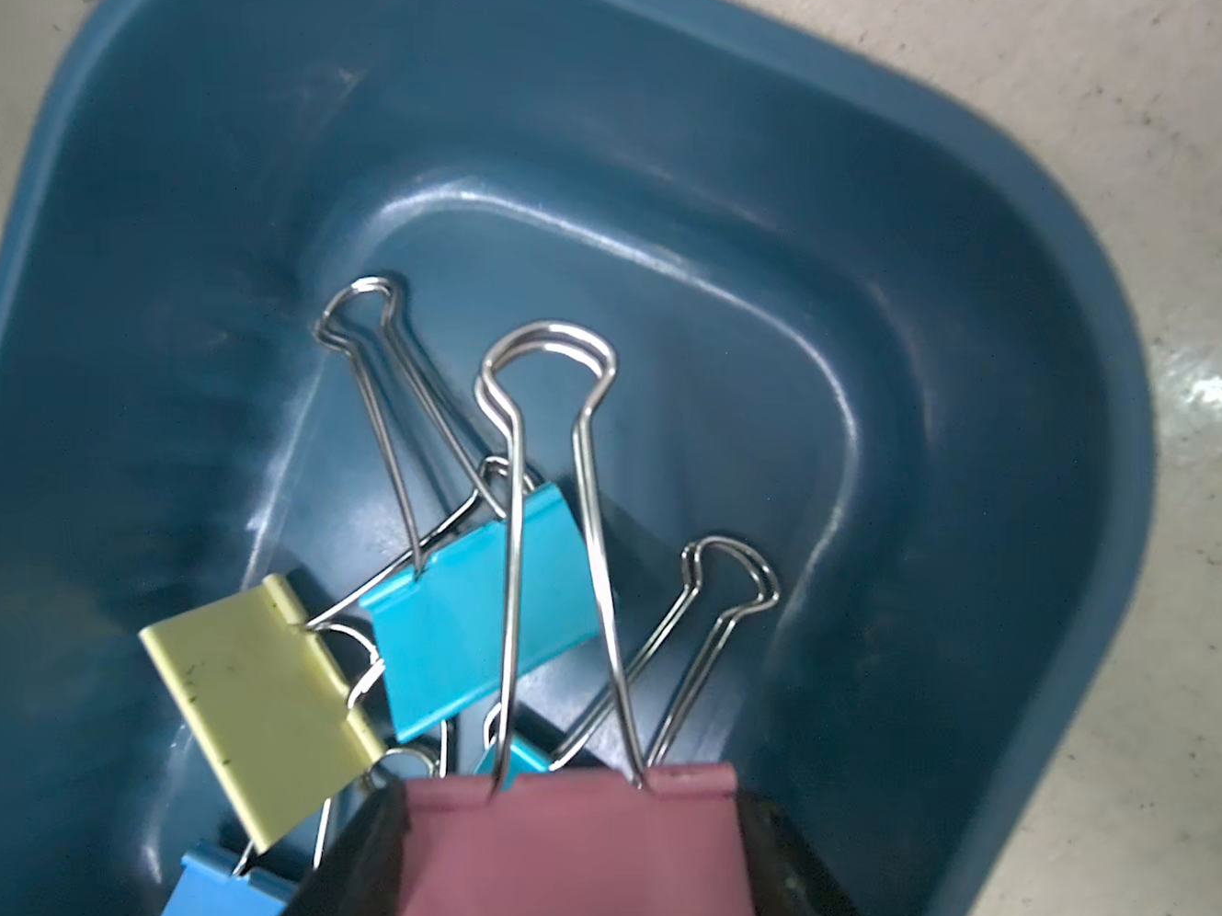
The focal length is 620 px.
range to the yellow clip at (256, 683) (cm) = 14.1
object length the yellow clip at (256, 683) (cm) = 4.9
